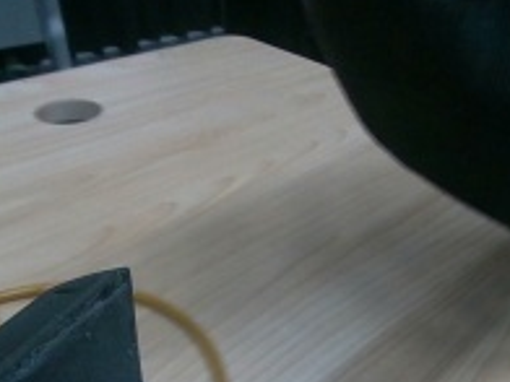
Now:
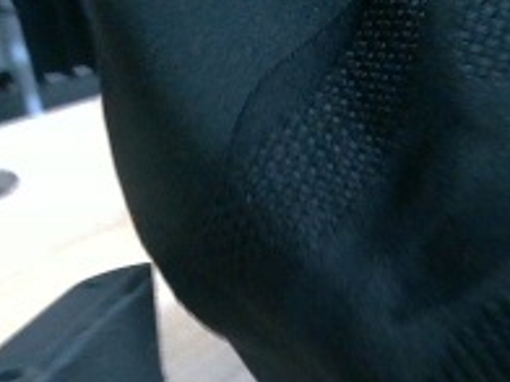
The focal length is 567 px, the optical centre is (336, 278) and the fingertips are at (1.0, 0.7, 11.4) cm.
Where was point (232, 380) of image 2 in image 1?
[307, 258]
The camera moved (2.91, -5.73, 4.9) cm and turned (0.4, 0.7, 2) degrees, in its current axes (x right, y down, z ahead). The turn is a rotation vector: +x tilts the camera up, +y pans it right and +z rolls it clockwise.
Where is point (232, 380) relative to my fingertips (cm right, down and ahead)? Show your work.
In image 1: (307, 258)
Lens distortion: small
With the camera's turn undone = (307, 258) rotated by (-0.4, -0.7, -2) degrees = (299, 263)
Shift in y = 263 − 380 = -117 px
Pixels from centre = 263 − 278 = -15 px
Depth = (focal length × move down − pixels from centre × move ahead) ÷ shift = (567 × (-5.73) − (-15) × 4.9) ÷ (-117) = (-3248.91 − (-73.5)) ÷ (-117) = -3175.41 ÷ (-117) = 27.1 cm
Right of the camera = (x − centre x) × depth ÷ focal length = (232 − 336) × 27.1 ÷ 567 = -5.0 cm
Down from the camera = (y − centre y) × depth ÷ focal length = (380 − 278) × 27.1 ÷ 567 = 4.9 cm
From the fingertips = (right, down, depth) − fingertips = (-5.0, 4.9, 27.1) − (1.0, 0.7, 11.4) = (-6.0, 4.2, 15.7) cm
Would the fingertips close on that exact spot? no
